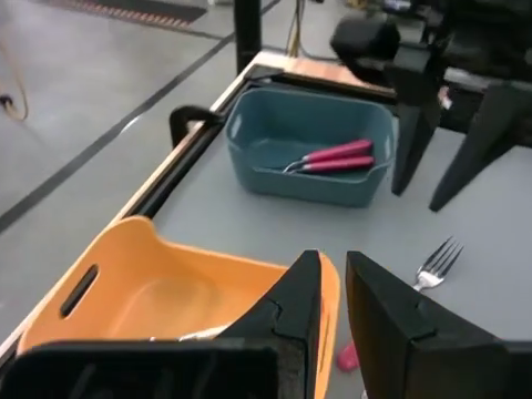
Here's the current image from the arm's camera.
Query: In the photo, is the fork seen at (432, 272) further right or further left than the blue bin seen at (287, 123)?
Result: Right
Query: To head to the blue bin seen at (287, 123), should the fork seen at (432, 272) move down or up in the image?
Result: Up
